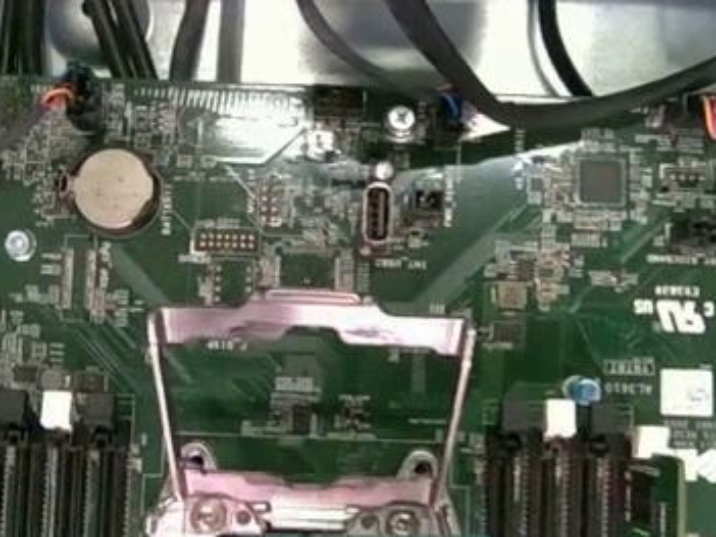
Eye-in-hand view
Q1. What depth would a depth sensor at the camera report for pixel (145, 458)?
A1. approximately 195 millimetres

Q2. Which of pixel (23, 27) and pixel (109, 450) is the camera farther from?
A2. pixel (23, 27)

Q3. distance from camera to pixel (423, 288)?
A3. approximately 205 millimetres

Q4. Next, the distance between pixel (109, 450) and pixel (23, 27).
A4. approximately 119 millimetres

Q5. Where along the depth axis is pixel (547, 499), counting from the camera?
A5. approximately 194 millimetres

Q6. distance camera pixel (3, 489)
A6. approximately 189 millimetres

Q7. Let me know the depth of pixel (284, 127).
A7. approximately 209 millimetres

